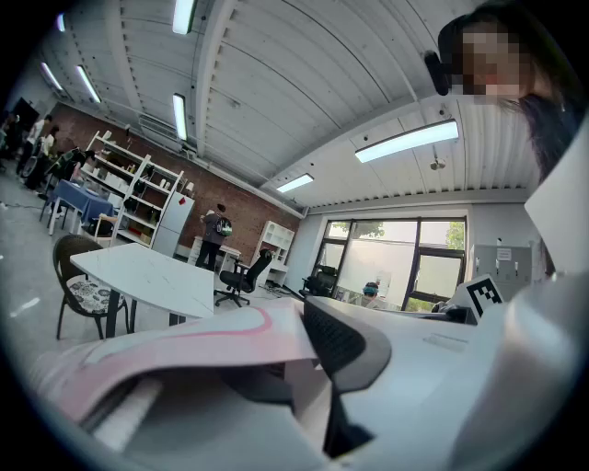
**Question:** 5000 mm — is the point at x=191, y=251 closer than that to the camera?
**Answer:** yes

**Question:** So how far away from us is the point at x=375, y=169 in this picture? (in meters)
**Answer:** I'd estimate 2.106 m.

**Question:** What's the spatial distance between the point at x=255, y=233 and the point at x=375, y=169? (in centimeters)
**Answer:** 365.5 cm

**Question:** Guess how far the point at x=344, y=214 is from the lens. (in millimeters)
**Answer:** Somewhere near 3772 mm.

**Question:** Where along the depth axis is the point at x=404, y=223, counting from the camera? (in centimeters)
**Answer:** Somewhere near 263.9 cm.

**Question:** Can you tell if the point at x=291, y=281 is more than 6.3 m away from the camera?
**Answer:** no

